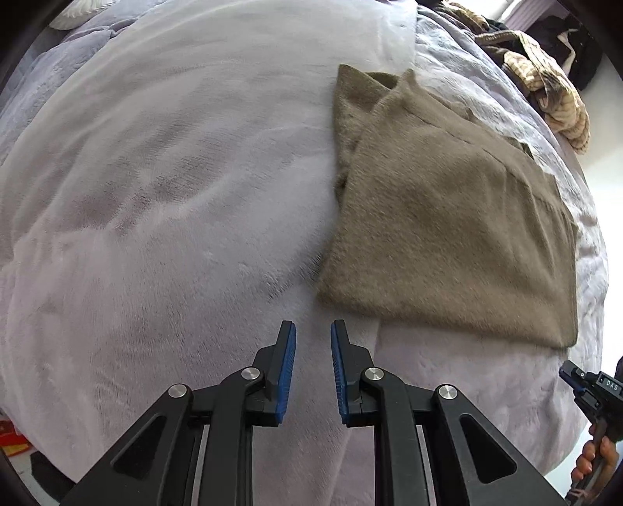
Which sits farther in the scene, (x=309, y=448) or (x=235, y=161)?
(x=235, y=161)

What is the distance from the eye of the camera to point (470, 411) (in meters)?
0.05

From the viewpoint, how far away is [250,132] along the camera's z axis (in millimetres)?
161

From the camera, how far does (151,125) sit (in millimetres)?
135

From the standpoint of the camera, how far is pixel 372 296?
13.9 cm

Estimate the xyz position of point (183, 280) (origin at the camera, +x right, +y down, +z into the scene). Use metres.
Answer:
(-0.074, 0.009, 0.122)

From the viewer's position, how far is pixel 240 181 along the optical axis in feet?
0.49

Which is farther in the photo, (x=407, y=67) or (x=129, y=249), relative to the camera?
(x=407, y=67)

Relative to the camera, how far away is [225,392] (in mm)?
61

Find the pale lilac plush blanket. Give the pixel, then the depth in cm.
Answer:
[156, 195], 13.2 cm

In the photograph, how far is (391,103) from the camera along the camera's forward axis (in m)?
0.17

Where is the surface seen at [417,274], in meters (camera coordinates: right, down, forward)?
(0.068, 0.007, 0.149)

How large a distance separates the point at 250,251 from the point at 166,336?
71 mm

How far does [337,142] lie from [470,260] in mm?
142

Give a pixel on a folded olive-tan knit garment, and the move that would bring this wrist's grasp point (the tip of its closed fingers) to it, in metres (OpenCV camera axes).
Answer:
(448, 218), offset (0.100, -0.069, 0.027)

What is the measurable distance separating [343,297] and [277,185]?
3.41 inches

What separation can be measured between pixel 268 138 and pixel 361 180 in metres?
0.08

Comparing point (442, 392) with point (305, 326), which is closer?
point (442, 392)

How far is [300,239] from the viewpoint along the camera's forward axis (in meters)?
0.15
